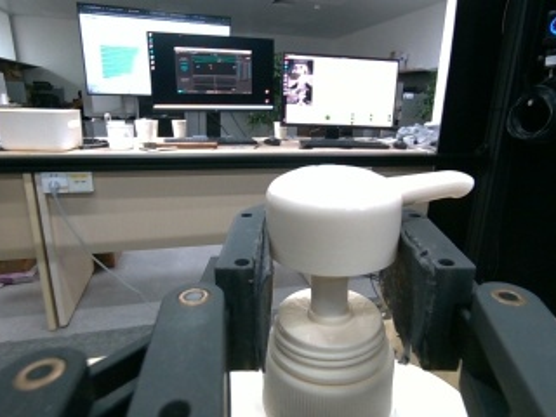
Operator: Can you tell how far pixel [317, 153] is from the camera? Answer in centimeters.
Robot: Around 121.5 cm
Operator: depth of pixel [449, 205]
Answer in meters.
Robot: Around 1.408 m
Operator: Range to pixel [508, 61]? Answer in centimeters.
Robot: Around 119.4 cm
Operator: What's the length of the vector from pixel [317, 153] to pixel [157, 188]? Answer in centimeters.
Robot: Around 73.7 cm
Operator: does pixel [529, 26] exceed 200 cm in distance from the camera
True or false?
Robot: False
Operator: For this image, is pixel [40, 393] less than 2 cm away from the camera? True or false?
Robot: False
